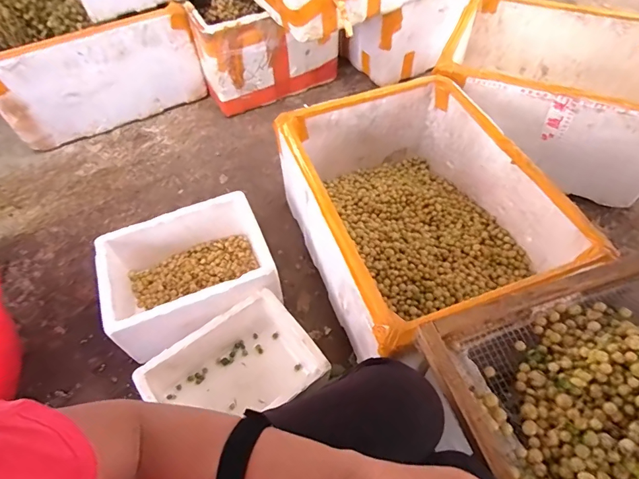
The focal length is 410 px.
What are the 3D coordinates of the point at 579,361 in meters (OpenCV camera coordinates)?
(0.336, 0.158, 0.529)

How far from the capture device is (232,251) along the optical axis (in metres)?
0.98

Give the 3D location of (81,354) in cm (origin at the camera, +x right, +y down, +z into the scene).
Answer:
(-51.5, 24.9, 88.4)

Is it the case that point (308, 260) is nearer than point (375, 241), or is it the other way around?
point (375, 241)

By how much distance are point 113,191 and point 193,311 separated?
52.0 cm

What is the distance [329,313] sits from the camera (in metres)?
0.94

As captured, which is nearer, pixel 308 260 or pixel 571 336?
pixel 571 336

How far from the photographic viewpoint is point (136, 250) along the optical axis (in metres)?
0.92

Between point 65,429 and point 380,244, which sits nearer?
point 65,429

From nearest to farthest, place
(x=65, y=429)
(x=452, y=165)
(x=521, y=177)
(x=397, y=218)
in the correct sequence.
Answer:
(x=65, y=429) < (x=521, y=177) < (x=397, y=218) < (x=452, y=165)

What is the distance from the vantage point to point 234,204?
942 millimetres

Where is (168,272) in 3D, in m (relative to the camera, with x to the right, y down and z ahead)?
(-0.351, 0.076, 0.950)

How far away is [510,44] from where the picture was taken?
4.049 ft

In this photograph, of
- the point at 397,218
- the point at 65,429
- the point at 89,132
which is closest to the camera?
the point at 65,429

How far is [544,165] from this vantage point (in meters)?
1.06

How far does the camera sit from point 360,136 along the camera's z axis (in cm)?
101.1

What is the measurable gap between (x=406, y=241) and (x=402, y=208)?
0.12 meters

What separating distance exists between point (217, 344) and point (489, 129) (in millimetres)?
714

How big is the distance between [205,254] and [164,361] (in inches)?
11.42

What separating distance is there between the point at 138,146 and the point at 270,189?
1.383 feet

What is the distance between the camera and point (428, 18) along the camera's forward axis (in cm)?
123.5

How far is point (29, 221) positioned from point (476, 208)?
1118 millimetres

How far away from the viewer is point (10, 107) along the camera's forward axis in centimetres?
109.8
